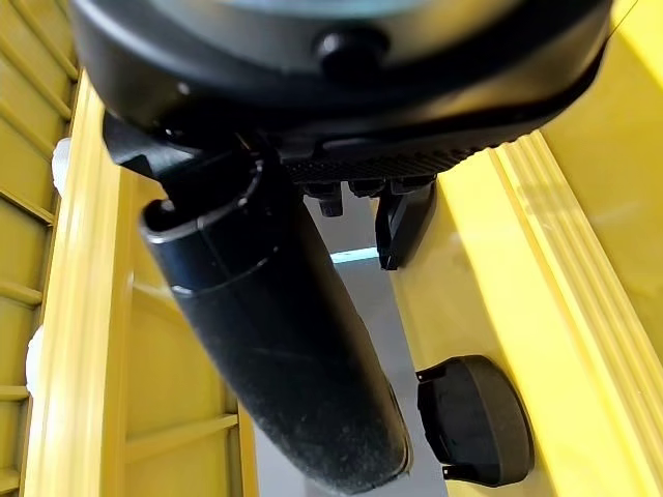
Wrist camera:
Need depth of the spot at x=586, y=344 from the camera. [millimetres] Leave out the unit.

244

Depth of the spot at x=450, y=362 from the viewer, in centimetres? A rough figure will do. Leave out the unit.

42

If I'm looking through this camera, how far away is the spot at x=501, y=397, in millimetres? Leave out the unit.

320

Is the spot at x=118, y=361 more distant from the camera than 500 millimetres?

no

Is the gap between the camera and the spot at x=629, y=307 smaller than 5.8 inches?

no

